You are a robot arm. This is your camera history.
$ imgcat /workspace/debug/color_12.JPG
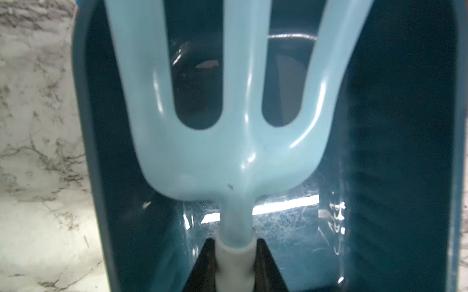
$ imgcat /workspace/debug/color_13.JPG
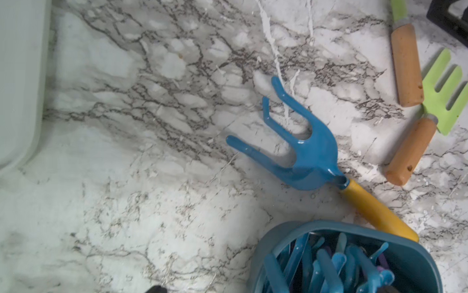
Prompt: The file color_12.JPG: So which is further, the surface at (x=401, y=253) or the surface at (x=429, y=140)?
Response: The surface at (x=401, y=253)

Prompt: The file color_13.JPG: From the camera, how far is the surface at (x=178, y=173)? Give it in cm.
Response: 19.6 centimetres

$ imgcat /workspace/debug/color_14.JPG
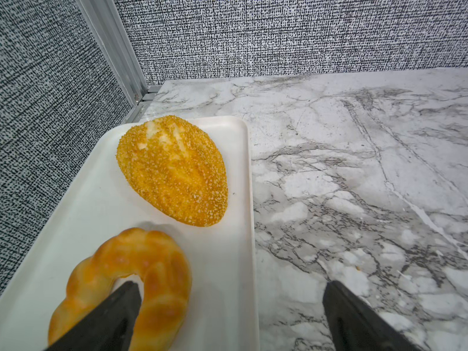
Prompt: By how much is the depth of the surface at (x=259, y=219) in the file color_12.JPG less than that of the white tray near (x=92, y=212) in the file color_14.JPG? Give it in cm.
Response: 7.1 centimetres

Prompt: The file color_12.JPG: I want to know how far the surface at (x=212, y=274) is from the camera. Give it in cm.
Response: 7.1 centimetres

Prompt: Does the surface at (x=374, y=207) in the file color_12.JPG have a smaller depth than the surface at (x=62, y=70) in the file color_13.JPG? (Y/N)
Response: Y

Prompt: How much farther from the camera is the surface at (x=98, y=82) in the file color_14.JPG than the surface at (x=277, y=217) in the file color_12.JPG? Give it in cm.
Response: 20.9 centimetres

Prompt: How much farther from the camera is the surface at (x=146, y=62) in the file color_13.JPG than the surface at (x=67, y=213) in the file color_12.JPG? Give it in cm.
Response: 5.9 centimetres

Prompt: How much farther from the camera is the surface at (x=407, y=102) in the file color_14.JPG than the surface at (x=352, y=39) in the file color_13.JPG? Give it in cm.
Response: 5.8 centimetres

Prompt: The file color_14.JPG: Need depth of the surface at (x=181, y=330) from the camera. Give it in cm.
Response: 14.6 centimetres

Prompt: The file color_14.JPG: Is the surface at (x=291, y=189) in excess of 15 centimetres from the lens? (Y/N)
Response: Y

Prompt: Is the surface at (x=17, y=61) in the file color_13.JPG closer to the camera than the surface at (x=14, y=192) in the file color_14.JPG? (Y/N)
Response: Y

